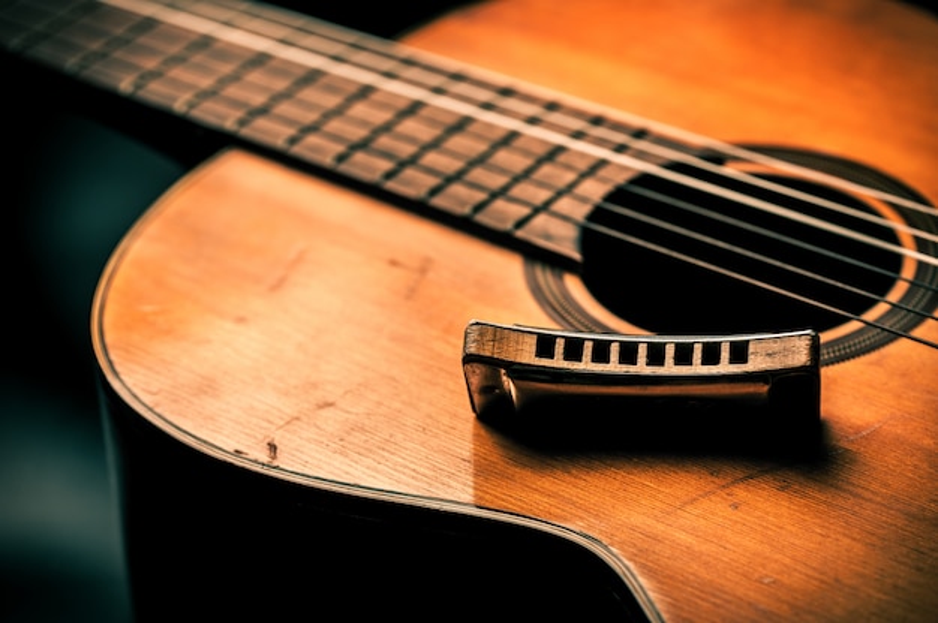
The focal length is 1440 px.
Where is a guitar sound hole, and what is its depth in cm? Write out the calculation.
Pixel: (725, 294)
Endpoints: (582, 246), (899, 267)
Span in pixels = √((899 − 582)² + (267 − 246)²) = 318 px
True span ≈ 9.8 cm
Distance = focal length × true span / span in pixels = 1440 × 9.8 / 318 = 44.4 cm
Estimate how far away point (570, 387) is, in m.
0.350
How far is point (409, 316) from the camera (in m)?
0.393
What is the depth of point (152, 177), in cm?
59.3
